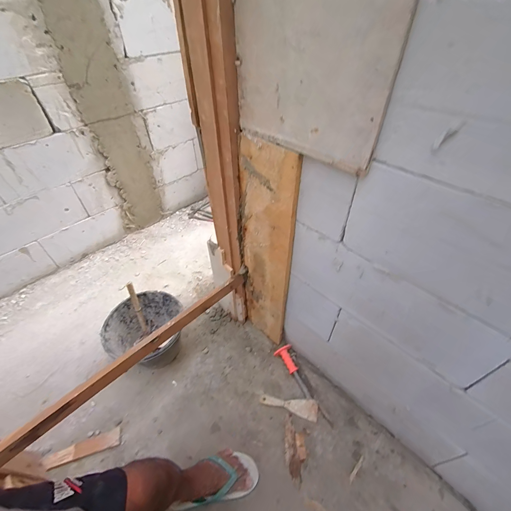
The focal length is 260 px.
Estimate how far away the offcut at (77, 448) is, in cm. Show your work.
Edges: (43, 466), (120, 434)
True span ≈ 27.0 cm
Span in pixels = √((120 - 43)² + (466 - 434)²) = 83 px
Depth = focal length · true span / span in pixels = 260 · 27.0 / 83 = 84.6 cm
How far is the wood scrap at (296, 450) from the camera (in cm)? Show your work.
Edges: (291, 416), (291, 478)
True span ≈ 20.1 cm
Span in pixels = 478 - 416 = 62 px
Depth = focal length · true span / span in pixels = 260 · 20.1 / 62 = 84.3 cm
